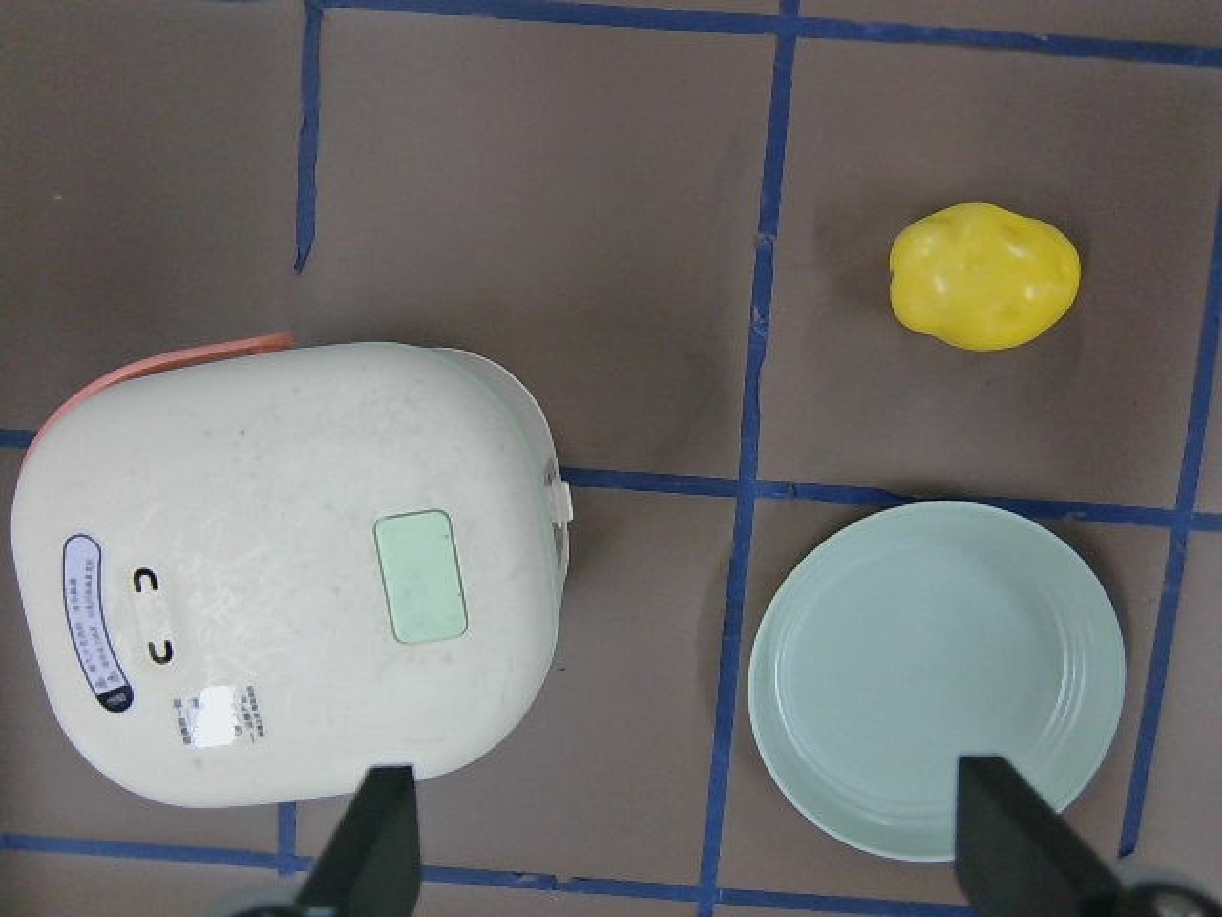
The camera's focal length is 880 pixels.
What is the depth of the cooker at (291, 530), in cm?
32.6
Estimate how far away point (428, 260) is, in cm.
46.7
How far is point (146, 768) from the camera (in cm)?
31.3
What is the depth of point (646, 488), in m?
0.480
